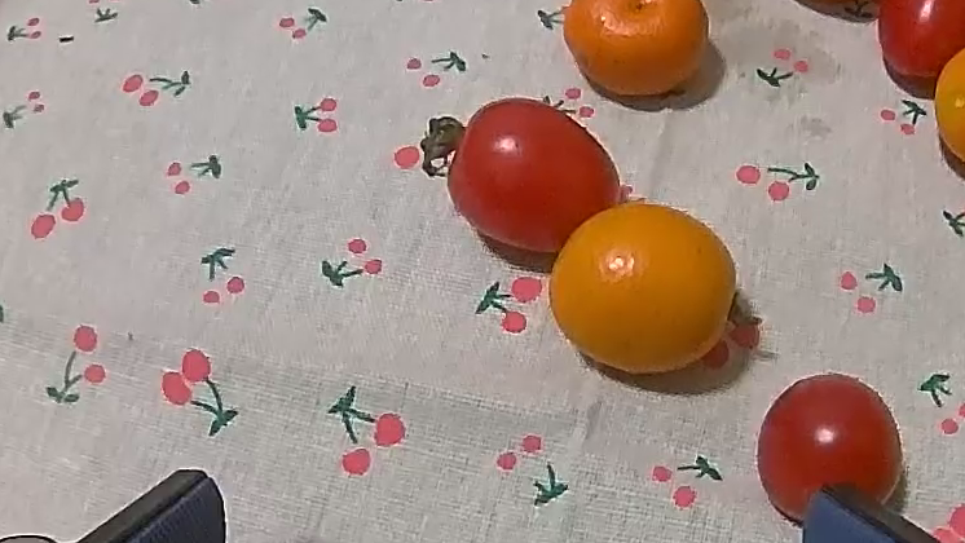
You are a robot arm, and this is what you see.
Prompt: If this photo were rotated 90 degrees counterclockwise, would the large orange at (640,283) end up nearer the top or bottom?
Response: top

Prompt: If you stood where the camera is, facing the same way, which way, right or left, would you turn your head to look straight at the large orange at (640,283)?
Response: right

